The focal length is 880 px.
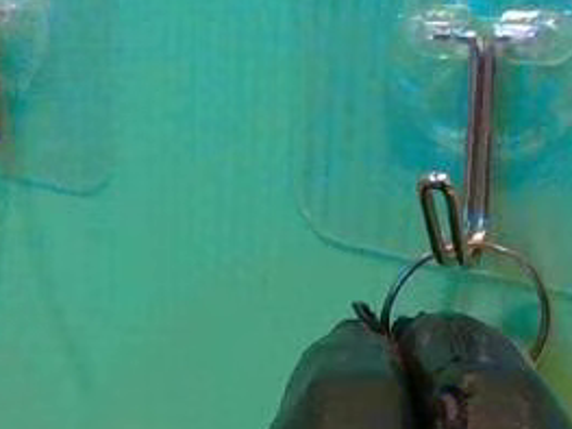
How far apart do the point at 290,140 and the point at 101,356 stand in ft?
0.23

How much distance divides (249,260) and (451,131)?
0.151ft

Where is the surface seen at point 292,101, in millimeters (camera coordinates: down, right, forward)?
(-18, 1, 142)

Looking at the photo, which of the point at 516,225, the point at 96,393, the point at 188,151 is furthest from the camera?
the point at 96,393

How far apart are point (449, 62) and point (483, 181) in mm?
17

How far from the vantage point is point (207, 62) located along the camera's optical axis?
0.497 feet

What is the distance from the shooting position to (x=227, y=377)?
16.2 centimetres

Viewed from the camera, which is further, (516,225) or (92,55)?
(92,55)

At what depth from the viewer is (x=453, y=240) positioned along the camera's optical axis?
0.410 feet

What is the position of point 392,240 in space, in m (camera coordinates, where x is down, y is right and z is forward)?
(0.004, 0.016, 0.134)

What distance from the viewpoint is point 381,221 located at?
13.5cm

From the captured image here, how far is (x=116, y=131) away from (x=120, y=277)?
1.13 inches

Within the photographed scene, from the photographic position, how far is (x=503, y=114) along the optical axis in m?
0.12

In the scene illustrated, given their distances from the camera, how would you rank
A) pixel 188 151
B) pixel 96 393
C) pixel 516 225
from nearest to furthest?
pixel 516 225 → pixel 188 151 → pixel 96 393

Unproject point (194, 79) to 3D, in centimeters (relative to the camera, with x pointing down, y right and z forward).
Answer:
(-2.3, -1.5, 15.4)

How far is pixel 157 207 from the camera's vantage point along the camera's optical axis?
0.17 m

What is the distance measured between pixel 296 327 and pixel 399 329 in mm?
48

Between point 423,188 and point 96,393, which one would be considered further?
point 96,393

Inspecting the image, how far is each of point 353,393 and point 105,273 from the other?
111 millimetres

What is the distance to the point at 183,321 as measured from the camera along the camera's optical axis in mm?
166

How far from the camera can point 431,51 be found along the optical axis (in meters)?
0.12

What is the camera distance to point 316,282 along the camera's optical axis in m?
0.14
